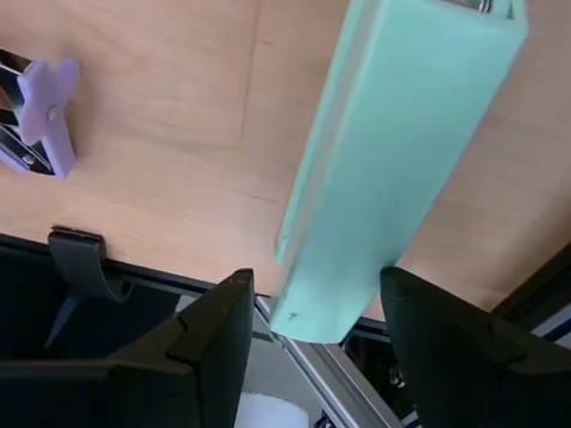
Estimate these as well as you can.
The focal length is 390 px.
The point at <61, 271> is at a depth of 20 cm.
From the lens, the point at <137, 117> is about 14 cm away.
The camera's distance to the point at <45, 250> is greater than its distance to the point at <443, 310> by 12 cm.
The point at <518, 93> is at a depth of 12 cm.
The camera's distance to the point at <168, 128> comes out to 14 cm.
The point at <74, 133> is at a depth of 14 cm.
